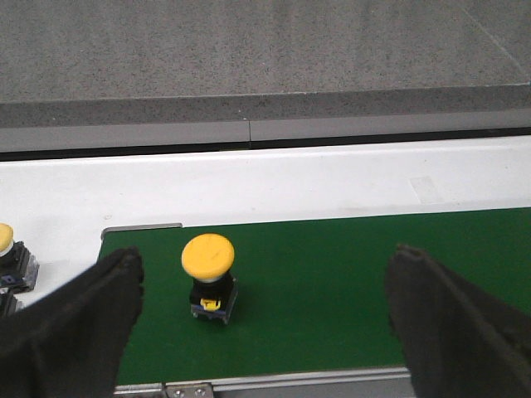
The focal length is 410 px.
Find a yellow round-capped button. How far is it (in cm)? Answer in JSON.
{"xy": [207, 257], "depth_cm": 30.1}
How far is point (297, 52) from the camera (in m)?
0.608
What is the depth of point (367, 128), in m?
0.591
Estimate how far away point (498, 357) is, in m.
0.067
